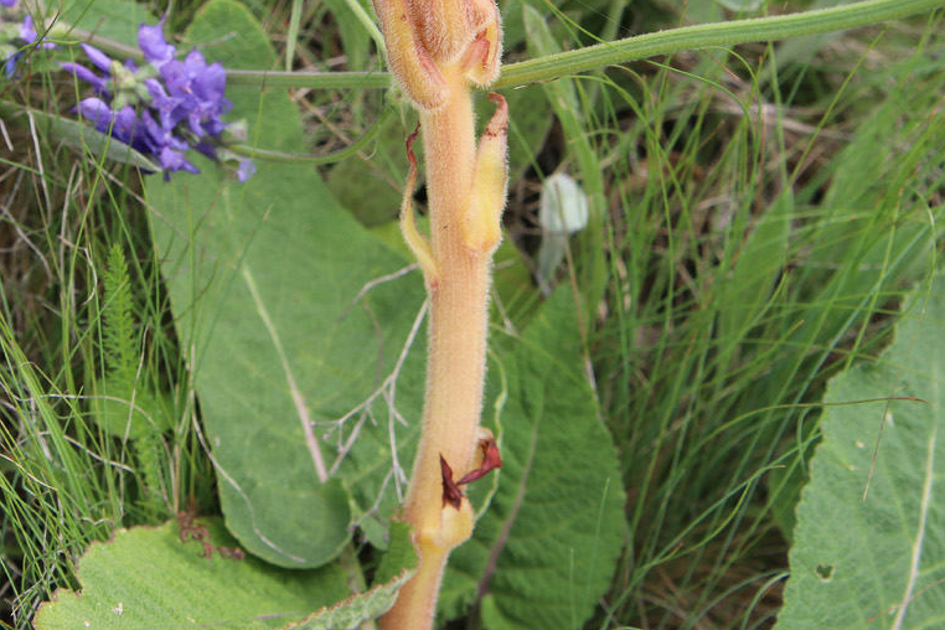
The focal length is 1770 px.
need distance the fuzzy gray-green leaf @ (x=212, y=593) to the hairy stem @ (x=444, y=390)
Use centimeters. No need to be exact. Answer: 5 cm.
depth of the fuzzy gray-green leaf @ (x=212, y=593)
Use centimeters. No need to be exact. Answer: 29 cm.
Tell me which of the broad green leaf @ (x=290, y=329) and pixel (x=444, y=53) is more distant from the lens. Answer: The broad green leaf @ (x=290, y=329).
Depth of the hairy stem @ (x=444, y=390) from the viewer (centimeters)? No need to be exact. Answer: 28 cm.
